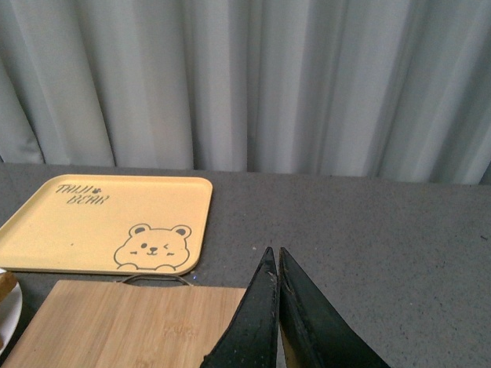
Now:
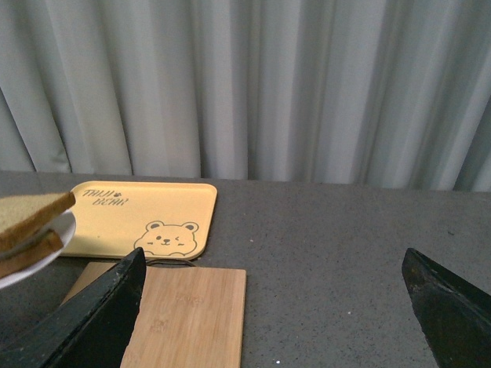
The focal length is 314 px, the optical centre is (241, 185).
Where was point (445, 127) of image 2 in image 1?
[475, 112]
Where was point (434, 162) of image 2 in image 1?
[458, 152]
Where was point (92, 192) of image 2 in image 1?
[67, 188]
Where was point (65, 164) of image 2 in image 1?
[36, 154]
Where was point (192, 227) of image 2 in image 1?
[184, 232]
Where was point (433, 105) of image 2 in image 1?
[464, 86]
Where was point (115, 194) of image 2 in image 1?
[94, 191]
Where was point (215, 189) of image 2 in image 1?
[210, 184]
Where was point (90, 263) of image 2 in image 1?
[60, 281]
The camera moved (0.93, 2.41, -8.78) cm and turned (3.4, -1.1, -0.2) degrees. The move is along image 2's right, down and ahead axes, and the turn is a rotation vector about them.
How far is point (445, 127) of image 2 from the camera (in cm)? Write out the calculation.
In image 1: (475, 112)
Lens distortion: small
Without the rotation = (475, 112) rotated by (-3.4, 1.1, 0.2) degrees = (482, 131)
Parallax in x = 482 - 445 = 37 px
Pixels from centre = 482 - 241 = 241 px
Depth = (focal length * move right - pixels from centre * move ahead) / parallax = (314 * 0.93 - 241 * (-8.78)) / 37 = (292.02 - (-2115.98)) / 37 = 2408 / 37 = 65.1 cm
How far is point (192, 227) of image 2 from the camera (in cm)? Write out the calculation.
In image 1: (184, 232)
Lens distortion: small
Without the rotation = (184, 232) rotated by (-3.4, 1.1, 0.2) degrees = (189, 251)
Parallax in y = 251 - 227 = 24 px
Pixels from centre = 251 - 185 = 66 px
Depth = (focal length * move down - pixels from centre * move ahead) / parallax = (314 * 2.41 - 66 * (-8.78)) / 24 = (756.74 - (-579.48)) / 24 = 1336.22 / 24 = 55.7 cm
